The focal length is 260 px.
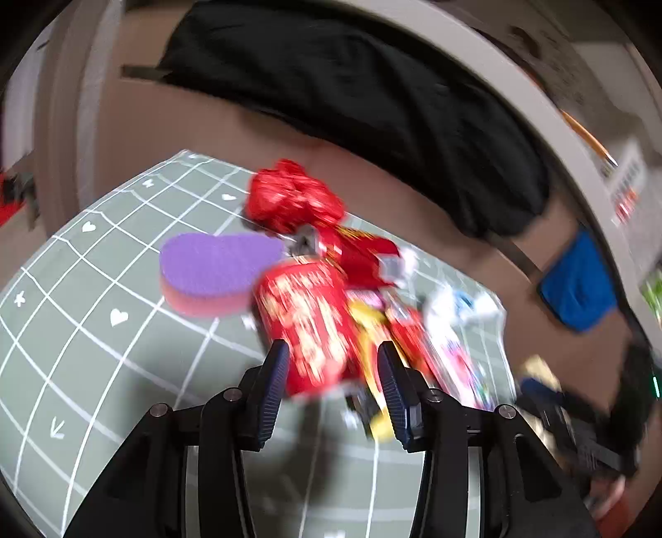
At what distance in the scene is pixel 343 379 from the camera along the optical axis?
0.142m

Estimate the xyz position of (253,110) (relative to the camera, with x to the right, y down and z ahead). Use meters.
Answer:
(-0.108, -0.232, 0.281)

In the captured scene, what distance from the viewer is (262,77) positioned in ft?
0.771

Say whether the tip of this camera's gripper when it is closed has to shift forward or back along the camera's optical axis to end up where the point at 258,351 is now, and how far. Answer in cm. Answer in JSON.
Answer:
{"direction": "forward", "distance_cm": 4.3}

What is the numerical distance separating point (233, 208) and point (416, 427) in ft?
0.908

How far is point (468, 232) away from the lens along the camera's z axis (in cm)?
32.9

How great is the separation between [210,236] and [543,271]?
524 mm

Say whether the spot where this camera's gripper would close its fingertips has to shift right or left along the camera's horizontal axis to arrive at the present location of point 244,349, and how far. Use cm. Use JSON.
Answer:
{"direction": "left", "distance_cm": 6.2}

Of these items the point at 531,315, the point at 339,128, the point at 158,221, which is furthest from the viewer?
the point at 531,315

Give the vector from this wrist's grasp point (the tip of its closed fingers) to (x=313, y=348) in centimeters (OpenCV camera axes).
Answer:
(-1.0, 0.4, 0.9)

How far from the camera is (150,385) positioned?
118 mm

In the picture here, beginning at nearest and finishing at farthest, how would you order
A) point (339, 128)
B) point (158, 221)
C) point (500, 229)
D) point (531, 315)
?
1. point (158, 221)
2. point (339, 128)
3. point (500, 229)
4. point (531, 315)

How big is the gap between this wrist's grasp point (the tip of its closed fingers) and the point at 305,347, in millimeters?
18

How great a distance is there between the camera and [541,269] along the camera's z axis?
35.5 cm

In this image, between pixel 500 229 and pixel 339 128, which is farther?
pixel 500 229

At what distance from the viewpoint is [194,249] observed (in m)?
0.171

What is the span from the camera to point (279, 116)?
0.280m

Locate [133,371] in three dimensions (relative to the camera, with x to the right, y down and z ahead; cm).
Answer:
(-12.5, 5.8, 11.7)

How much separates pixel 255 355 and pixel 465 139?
0.335m

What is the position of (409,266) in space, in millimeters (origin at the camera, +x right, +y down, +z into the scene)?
(96, -16, 303)

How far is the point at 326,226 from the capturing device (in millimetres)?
231

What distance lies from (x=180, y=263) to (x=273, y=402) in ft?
0.408

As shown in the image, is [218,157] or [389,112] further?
[218,157]

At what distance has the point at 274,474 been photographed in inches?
4.66

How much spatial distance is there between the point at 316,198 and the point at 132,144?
1.319 feet

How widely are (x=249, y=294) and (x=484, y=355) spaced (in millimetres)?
317
